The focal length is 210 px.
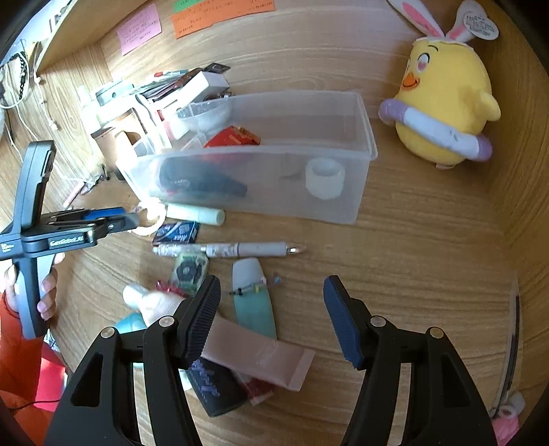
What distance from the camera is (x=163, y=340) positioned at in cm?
6.1

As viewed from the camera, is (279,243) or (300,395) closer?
(300,395)

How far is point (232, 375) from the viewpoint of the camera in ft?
0.323

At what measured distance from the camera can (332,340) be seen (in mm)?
121

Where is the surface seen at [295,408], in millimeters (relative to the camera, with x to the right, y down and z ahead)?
(15, 110, 95)

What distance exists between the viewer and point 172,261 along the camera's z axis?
0.185 meters

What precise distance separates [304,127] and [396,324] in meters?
0.256

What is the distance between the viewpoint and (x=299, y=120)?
0.260 metres

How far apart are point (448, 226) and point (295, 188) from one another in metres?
0.157

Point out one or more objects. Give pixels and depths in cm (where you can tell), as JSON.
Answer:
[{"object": "yellow chick plush", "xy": [446, 100]}, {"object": "dark purple-printed tube", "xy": [214, 388], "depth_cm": 8.8}, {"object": "pink tube", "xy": [261, 353], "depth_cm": 10.0}, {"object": "teal-and-white tube", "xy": [254, 302], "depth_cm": 13.4}]

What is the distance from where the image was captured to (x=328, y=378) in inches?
4.10

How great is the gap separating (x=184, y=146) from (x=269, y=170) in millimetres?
211

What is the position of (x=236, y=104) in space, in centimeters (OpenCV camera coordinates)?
(-4.8, -17.4, 26.2)

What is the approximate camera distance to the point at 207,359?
101mm

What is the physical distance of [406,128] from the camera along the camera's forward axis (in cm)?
18.2

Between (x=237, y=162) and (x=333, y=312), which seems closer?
(x=333, y=312)

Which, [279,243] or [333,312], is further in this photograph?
[279,243]

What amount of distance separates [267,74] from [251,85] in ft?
0.126
